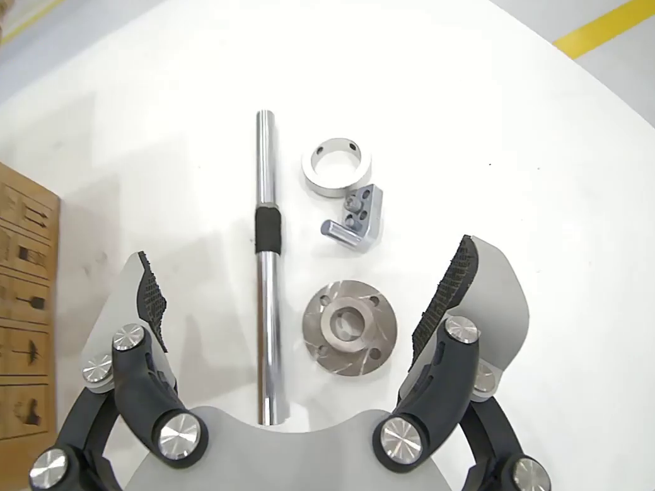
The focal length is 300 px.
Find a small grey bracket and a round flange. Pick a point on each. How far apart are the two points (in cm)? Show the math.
Small grey bracket: pixel (358, 231), depth ≈ 19.2 cm
Round flange: pixel (349, 321), depth ≈ 17.6 cm
Gap in the image plane ≈ 5.3 cm
Depth gap = 19.2 − 17.6 = 1.6 cm
Distance = √(gap in the image plane² + depth gap²) = √(5.3² + 1.6²) = 5.5 cm
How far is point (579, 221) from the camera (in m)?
0.177
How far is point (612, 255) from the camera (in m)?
0.166
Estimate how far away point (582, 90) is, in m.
0.207
